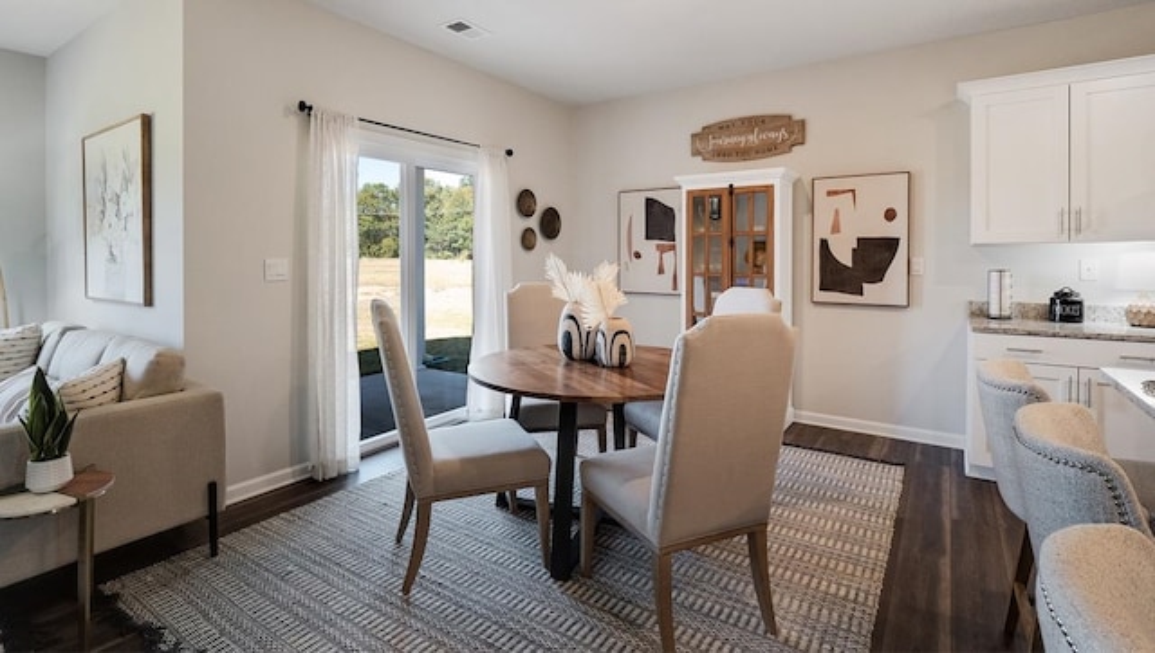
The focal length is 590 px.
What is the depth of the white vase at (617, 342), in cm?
259.2
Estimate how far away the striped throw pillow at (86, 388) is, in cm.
228.3
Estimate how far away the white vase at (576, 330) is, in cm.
273.2
